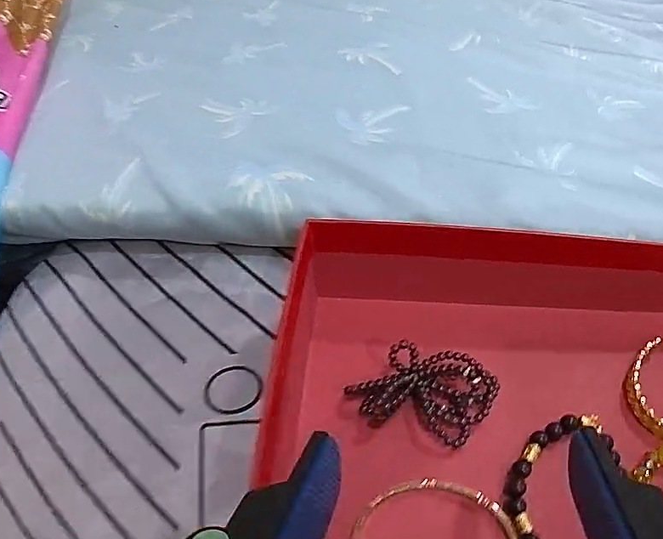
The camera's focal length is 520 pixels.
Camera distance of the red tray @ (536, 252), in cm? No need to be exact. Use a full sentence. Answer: The red tray @ (536, 252) is at a depth of 21 centimeters.
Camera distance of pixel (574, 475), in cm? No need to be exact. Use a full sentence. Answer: Pixel (574, 475) is at a depth of 10 centimeters.
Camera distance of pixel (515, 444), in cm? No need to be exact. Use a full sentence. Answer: Pixel (515, 444) is at a depth of 19 centimeters.
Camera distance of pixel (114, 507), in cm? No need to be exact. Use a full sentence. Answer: Pixel (114, 507) is at a depth of 19 centimeters.
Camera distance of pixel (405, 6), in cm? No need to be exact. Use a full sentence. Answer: Pixel (405, 6) is at a depth of 42 centimeters.
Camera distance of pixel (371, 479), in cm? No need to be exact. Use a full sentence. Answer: Pixel (371, 479) is at a depth of 19 centimeters.
